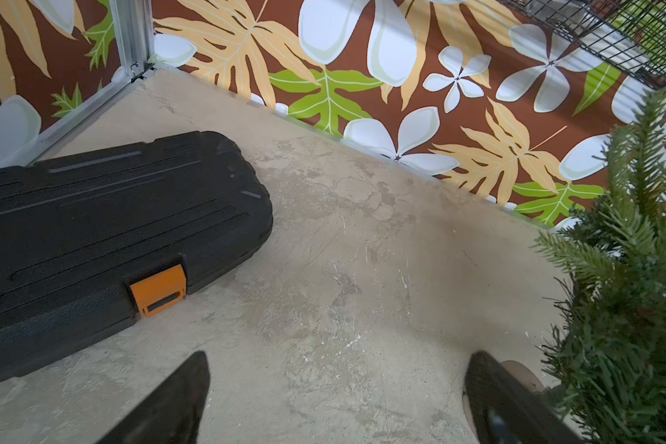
Question: How much left-right adjustment before the fingers are lined up with the orange latch seen at (159, 288)?
Answer: 14.4 cm to the left

Question: How far does the TCP still need to travel forward to reach the level of the orange latch seen at (159, 288)?
Answer: Roughly 11.9 cm

